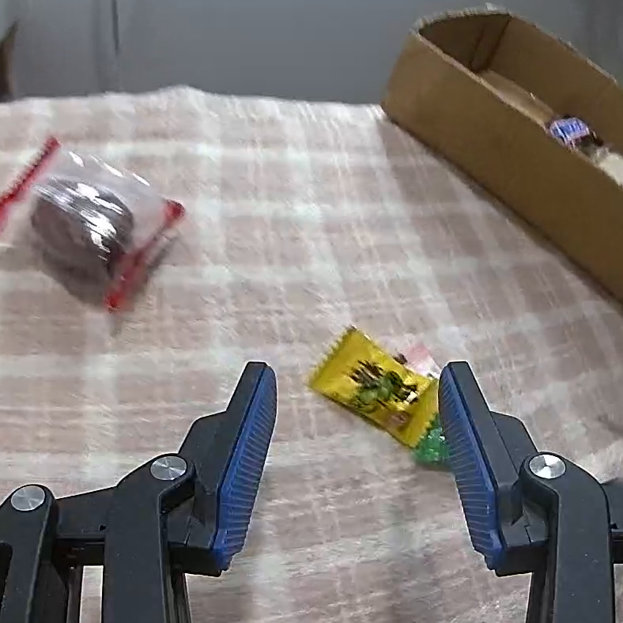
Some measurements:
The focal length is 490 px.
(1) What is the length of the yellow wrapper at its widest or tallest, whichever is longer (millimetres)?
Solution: 45 mm
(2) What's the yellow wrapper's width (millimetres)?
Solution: 24 mm
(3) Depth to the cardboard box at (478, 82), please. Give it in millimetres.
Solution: 242 mm
